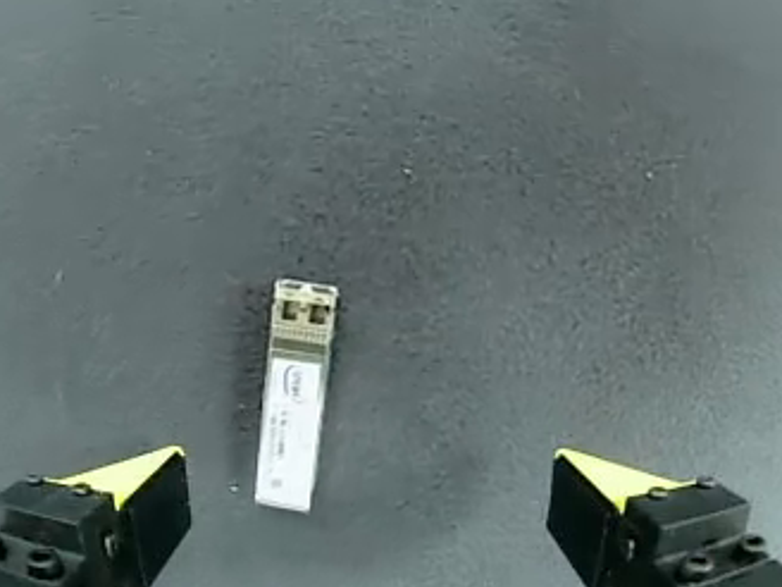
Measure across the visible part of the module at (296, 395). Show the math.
Physical size ≈ 1.4 cm
Endpoints: (262, 392), (324, 398)
Apparent size = √((324 - 262)² + (398 - 392)²) = 62 px
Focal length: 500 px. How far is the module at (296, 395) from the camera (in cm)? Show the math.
Depth = focal length × physical size / apparent size = 500 × 1.4 / 62 = 11.3 cm
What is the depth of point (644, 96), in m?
0.120
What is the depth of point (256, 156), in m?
0.120
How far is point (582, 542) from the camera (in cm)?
8.5
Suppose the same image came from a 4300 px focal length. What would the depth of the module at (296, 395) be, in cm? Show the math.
Depth = focal length × physical size / apparent size = 4300 × 1.4 / 62 = 97.1 cm
